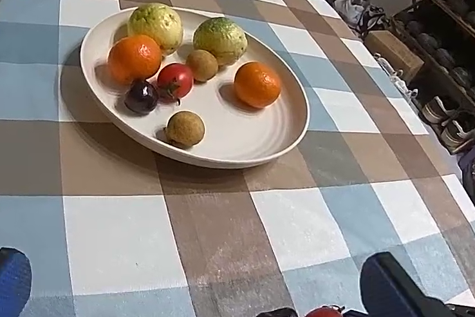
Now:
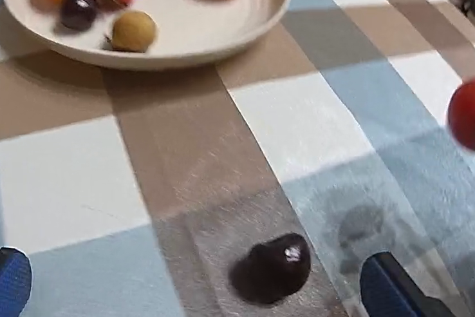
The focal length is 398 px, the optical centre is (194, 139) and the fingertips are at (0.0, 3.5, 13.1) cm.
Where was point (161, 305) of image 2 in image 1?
out of view
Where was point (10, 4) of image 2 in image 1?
[85, 72]
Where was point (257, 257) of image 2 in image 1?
out of view
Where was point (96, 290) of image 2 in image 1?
out of view
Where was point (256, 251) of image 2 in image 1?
out of view
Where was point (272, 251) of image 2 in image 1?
out of view
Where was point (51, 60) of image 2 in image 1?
[111, 133]
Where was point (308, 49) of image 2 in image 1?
[312, 166]
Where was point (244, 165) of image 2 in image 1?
[257, 253]
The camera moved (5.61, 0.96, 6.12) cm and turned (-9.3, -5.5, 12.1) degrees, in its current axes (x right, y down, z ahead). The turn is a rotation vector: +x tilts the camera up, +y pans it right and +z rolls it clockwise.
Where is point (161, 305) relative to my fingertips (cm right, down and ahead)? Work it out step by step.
Same point in image 1: out of view, so can't triangulate
Estimated depth: about 16.8 cm
Right of the camera: about -1.5 cm
Down from the camera: about 7.5 cm
From the fingertips = (right, down, depth) - fingertips = (-1.5, 7.5, 16.8) - (0.0, 3.5, 13.1) = (-1.5, 4.0, 3.7) cm
Between the fingers? no
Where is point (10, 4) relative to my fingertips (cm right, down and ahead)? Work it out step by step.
Same point in image 1: (85, 72)
Lens distortion: too large to triangulate
Estimated depth: about 24.6 cm
Right of the camera: about -12.9 cm
Down from the camera: about -9.4 cm
From the fingertips = (right, down, depth) - fingertips = (-12.9, -9.4, 24.6) - (0.0, 3.5, 13.1) = (-12.9, -12.9, 11.5) cm
Between the fingers? no
